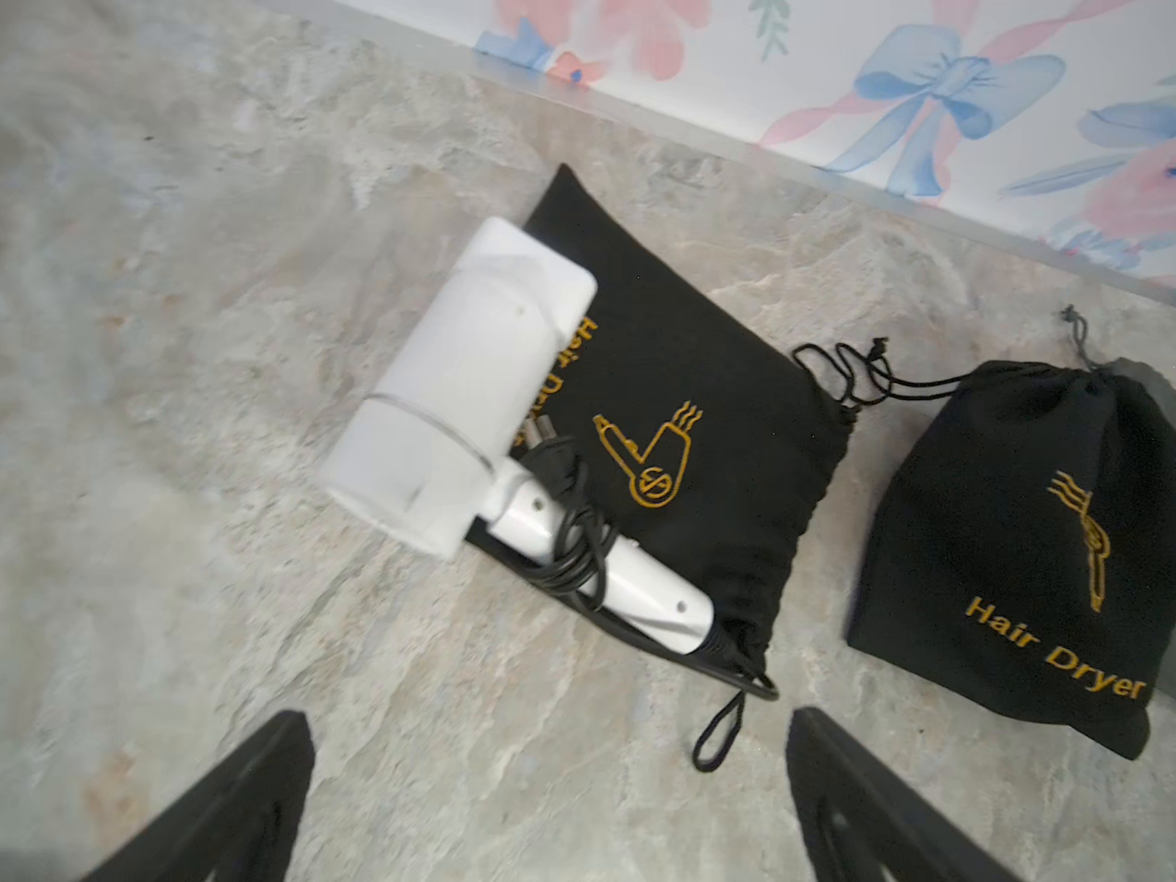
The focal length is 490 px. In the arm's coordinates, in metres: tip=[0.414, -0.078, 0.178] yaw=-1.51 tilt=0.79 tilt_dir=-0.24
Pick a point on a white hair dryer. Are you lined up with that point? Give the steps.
White hair dryer: at (421, 470)
Where the gripper would land, going straight down: (457, 650)
Error right in the image ≈ -0.025 m
Error up in the image ≈ 0.068 m
Image right, in the arm's axes = (cos(yaw), sin(yaw)) = (cos(-1.51), sin(-1.51)) = (0.061, -0.998)
Image up, in the arm's axes = (-sin(yaw), cos(yaw)) = (0.998, 0.061)
Move = error right * image right + error up * image up = -0.025 * (0.061, -0.998) + 0.068 * (0.998, 0.061) = (0.066, 0.029) m
Target = tip + move = (0.414, -0.078) + (0.066, 0.029) = (0.480, -0.049) m
Distance to move = sqrt(0.066^2 + 0.029^2) = 0.072 m
Lined up (within 0.02 m)? 0.072 >= 0.02, so no
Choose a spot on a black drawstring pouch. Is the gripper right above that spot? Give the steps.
Black drawstring pouch: at (1028, 553)
Where the gripper would land, going straight down: (457, 650)
Error right in the image ≈ 0.317 m
Error up in the image ≈ 0.046 m
Image right, in the arm's axes = (cos(yaw), sin(yaw)) = (cos(-1.51), sin(-1.51)) = (0.061, -0.998)
Image up, in the arm's axes = (-sin(yaw), cos(yaw)) = (0.998, 0.061)
Move = error right * image right + error up * image up = 0.317 * (0.061, -0.998) + 0.046 * (0.998, 0.061) = (0.065, -0.314) m
Target = tip + move = (0.414, -0.078) + (0.065, -0.314) = (0.479, -0.392) m
Distance to move = sqrt(0.065^2 + (-0.314)^2) = 0.321 m
Lined up (within 0.02 m)? 0.321 >= 0.02, so no
